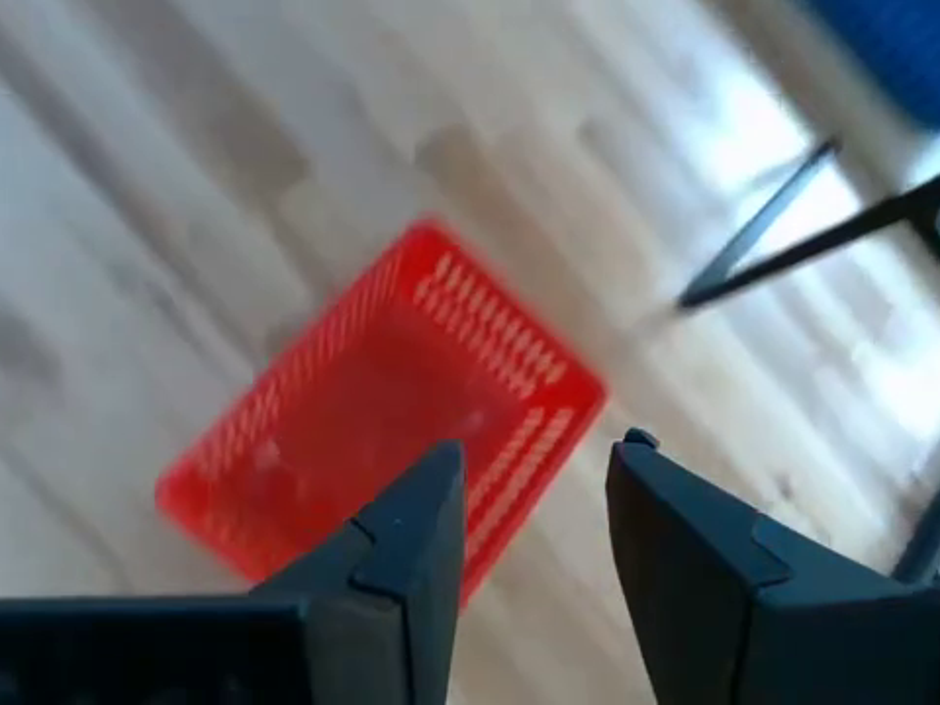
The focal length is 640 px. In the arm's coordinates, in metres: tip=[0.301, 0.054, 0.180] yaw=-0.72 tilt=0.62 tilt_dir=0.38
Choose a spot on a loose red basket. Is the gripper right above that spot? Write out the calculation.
Loose red basket: pixel (371, 423)
Where the gripper would land: (371, 468)
Gap right in the image ≈ -0.001 m
Gap up in the image ≈ 0.021 m
Image right, in the arm's axes = (cos(yaw), sin(yaw)) = (cos(-0.72), sin(-0.72)) = (0.752, -0.659)
Image up, in the arm's axes = (-sin(yaw), cos(yaw)) = (0.659, 0.752)
Move = gap right × image right + gap up × image up = -0.001 × (0.752, -0.659) + 0.021 × (0.659, 0.752) = (0.013, 0.016) m
Goal = tip + move = (0.301, 0.054) + (0.013, 0.016) = (0.314, 0.070) m
Length of the move = √(0.013² + 0.016²) = 0.021 m
Lined up (within 0.02 m)? 0.021 ≥ 0.02, so no
